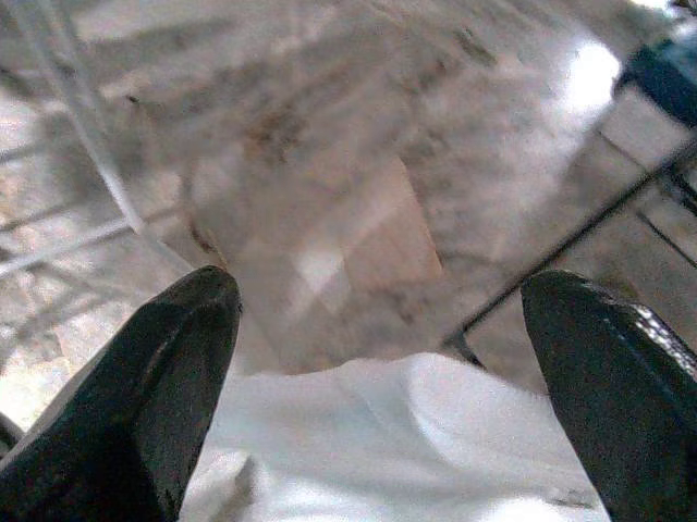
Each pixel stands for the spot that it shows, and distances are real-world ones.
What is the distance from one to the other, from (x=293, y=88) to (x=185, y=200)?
39.1 cm

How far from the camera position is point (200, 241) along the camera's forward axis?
0.845 m

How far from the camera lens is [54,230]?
32.41 inches

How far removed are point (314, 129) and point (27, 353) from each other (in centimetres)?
69.0

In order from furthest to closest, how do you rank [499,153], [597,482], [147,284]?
1. [499,153]
2. [147,284]
3. [597,482]

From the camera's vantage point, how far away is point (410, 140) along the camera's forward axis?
1.044 metres

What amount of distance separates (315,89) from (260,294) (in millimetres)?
539

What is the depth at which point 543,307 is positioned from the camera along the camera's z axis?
90 millimetres

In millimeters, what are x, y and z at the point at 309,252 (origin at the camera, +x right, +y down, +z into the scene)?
(-72, -6, 872)

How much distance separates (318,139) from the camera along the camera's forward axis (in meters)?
0.997

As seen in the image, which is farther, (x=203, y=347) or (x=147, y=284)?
(x=147, y=284)

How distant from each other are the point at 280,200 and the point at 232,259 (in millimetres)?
160

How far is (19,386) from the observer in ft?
2.262

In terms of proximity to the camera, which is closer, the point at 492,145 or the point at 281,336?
the point at 281,336

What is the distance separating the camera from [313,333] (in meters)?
0.809

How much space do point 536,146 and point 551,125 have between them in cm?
10.3

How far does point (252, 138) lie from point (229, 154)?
0.066 metres

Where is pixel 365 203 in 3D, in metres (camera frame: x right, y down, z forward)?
(0.040, -0.110, 0.942)

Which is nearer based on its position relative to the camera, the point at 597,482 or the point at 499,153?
the point at 597,482

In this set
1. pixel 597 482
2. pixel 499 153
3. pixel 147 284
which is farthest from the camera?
pixel 499 153

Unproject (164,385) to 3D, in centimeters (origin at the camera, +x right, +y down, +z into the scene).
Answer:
(-2.5, 1.8, 6.2)

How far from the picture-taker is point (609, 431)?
0.232 feet

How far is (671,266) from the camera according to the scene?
0.988 m
